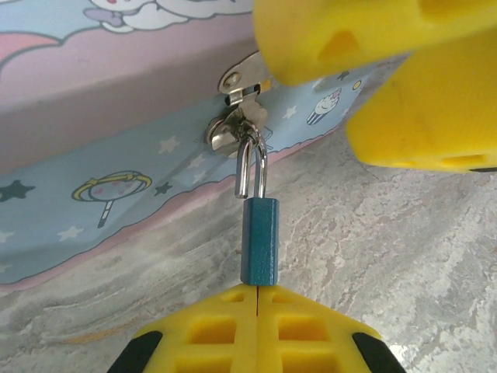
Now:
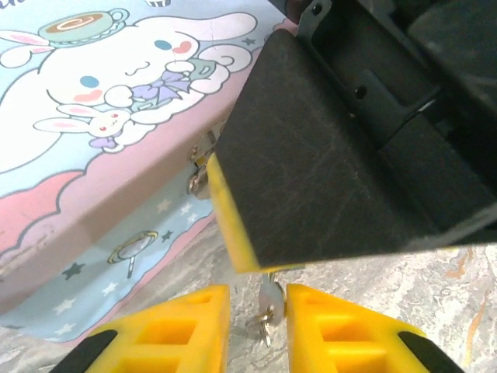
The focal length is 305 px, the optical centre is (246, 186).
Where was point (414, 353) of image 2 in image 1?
on the gripper
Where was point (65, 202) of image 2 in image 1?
moved
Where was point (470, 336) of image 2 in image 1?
out of view
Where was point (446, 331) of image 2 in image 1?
out of view
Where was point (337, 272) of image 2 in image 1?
[385, 235]
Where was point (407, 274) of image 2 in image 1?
[456, 246]
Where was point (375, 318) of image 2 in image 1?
on the gripper
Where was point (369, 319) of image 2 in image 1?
on the gripper
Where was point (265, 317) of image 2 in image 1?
moved
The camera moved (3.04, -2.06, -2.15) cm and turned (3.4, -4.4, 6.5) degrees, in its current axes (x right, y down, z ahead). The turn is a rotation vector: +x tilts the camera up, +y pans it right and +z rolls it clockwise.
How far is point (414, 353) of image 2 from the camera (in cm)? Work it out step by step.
Match in image 1: it moves with the camera, so can't triangulate
Estimated depth ≈ 5.7 cm
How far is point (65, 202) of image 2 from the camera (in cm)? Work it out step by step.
Match in image 1: it moved, so can't triangulate
Estimated depth ≈ 8.3 cm
